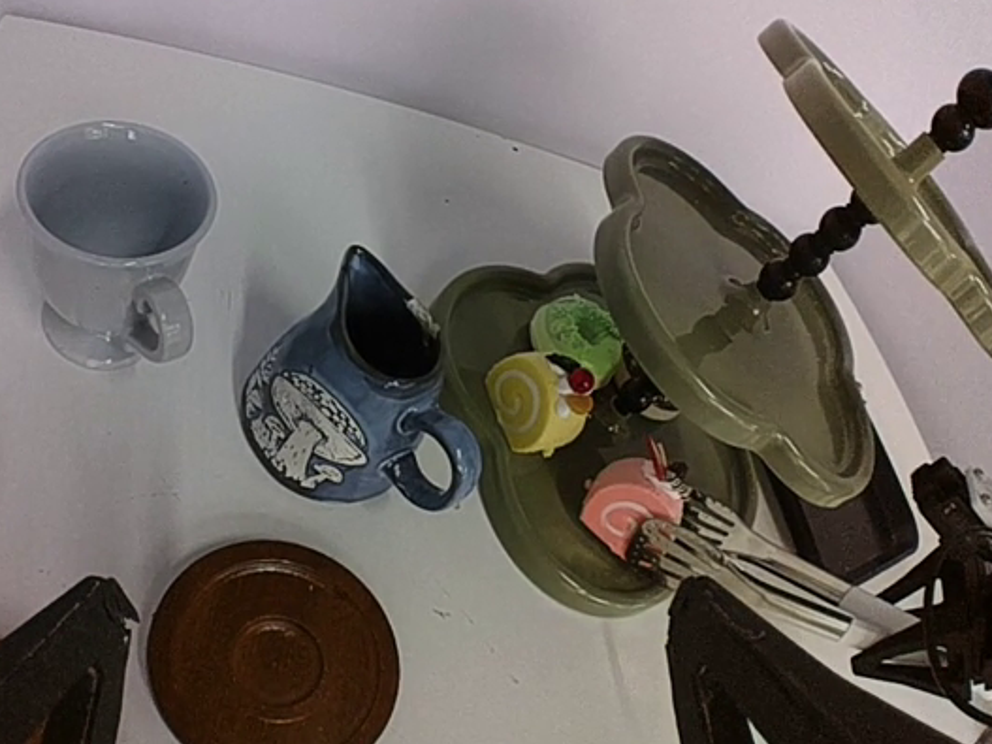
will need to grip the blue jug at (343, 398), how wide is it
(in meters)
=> It measures about 0.111m.
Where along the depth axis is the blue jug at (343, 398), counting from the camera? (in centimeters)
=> Roughly 26.6cm from the viewpoint.
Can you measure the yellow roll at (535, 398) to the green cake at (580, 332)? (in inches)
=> roughly 3.2in
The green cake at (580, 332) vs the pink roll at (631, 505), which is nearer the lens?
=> The pink roll is the nearer one.
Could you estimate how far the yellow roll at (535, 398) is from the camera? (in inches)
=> It's 14.0in away.
